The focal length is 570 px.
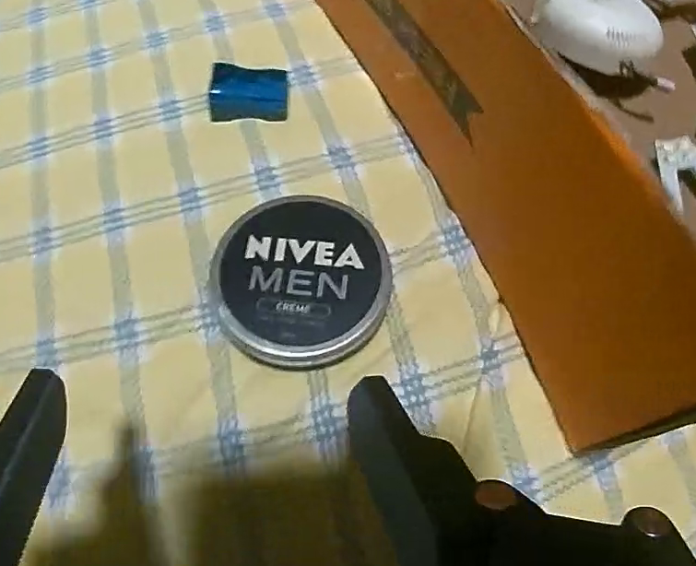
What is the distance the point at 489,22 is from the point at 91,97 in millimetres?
174

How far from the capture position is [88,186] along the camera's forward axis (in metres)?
0.201

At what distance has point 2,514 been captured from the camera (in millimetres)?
69

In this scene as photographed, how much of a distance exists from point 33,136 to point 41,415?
0.547 ft

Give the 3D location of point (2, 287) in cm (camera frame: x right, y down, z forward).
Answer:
(-12.5, 0.3, 18.0)

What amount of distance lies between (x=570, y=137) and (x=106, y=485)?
0.159m

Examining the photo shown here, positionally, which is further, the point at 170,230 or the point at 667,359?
the point at 170,230

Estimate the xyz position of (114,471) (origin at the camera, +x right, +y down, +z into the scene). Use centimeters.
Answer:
(-6.9, 6.0, 15.8)

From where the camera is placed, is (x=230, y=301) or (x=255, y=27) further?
(x=255, y=27)

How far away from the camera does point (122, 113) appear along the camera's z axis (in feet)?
0.710

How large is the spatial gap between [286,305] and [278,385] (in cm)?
2.5

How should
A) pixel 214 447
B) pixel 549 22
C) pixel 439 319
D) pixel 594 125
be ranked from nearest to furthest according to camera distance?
pixel 594 125
pixel 214 447
pixel 439 319
pixel 549 22

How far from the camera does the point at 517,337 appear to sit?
18.5 cm

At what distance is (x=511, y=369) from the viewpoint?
0.180 m

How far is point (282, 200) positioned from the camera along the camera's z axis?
0.188m

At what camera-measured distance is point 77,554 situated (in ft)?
0.477

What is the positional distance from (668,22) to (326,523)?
29.6 cm

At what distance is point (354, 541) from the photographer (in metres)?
0.156

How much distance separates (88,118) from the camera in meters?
0.214

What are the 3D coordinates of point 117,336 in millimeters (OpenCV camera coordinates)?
(-76, 19, 177)

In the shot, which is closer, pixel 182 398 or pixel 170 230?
pixel 182 398

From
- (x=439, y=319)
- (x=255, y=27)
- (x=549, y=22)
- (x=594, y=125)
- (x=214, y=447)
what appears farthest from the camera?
(x=255, y=27)

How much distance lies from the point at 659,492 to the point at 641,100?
0.165 m
